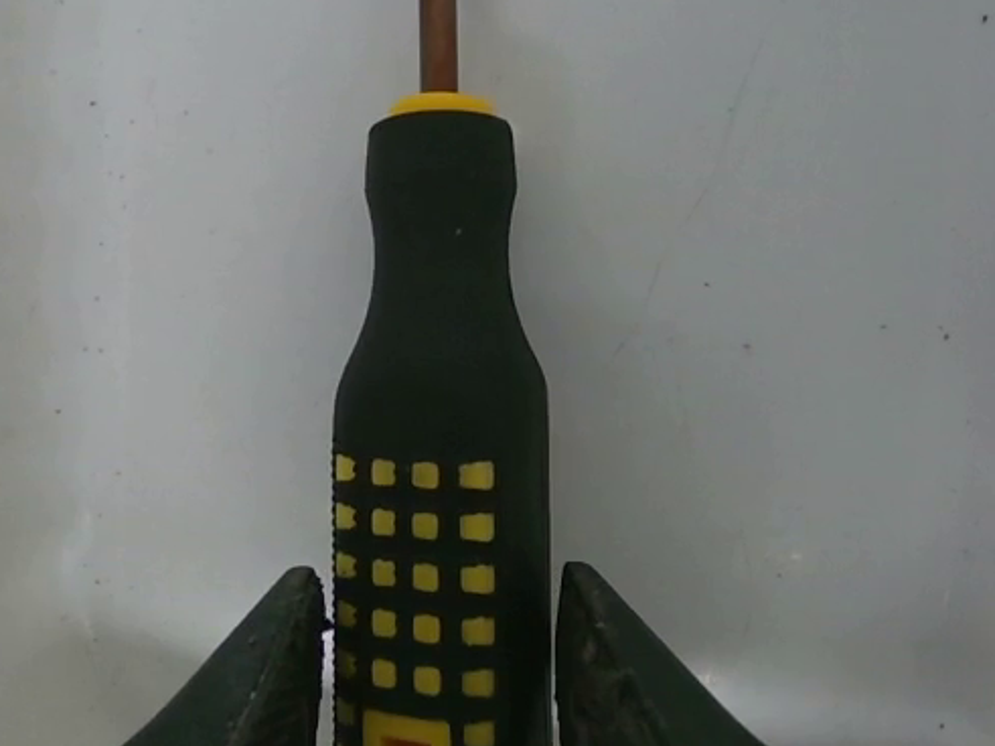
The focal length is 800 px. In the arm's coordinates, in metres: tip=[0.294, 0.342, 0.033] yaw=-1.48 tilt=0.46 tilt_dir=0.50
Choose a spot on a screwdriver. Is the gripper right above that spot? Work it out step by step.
Screwdriver: pixel (440, 339)
Where the gripper would land: (439, 609)
Offset right in the picture ≈ 0.002 m
Offset up in the picture ≈ 0.033 m
Picture right, in the arm's axes = (cos(yaw), sin(yaw)) = (cos(-1.48), sin(-1.48)) = (0.091, -0.996)
Picture up, in the arm's axes = (-sin(yaw), cos(yaw)) = (0.996, 0.091)
Move = offset right × picture right + offset up × picture up = 0.002 × (0.091, -0.996) + 0.033 × (0.996, 0.091) = (0.033, 0.001) m
Target = tip + move = (0.294, 0.342) + (0.033, 0.001) = (0.327, 0.343) m
Length of the move = √(0.033² + 0.001²) = 0.033 m
Lined up (within 0.02 m)? 0.033 ≥ 0.02, so no
